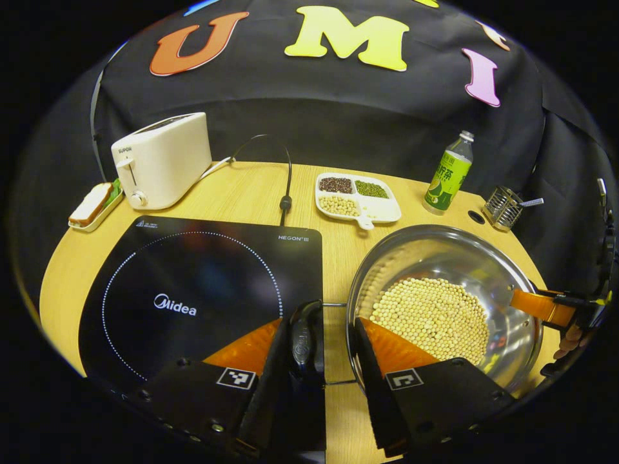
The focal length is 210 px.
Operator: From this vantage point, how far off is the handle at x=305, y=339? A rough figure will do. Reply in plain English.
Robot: The distance between the lens and the handle at x=305, y=339 is 12 centimetres.
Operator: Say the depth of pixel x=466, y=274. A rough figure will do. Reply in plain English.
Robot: The camera sees pixel x=466, y=274 at a depth of 21 centimetres.
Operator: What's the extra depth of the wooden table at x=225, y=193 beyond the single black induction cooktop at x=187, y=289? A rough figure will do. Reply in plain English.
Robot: Depth-wise, the wooden table at x=225, y=193 exceeds the single black induction cooktop at x=187, y=289 by 21 centimetres.
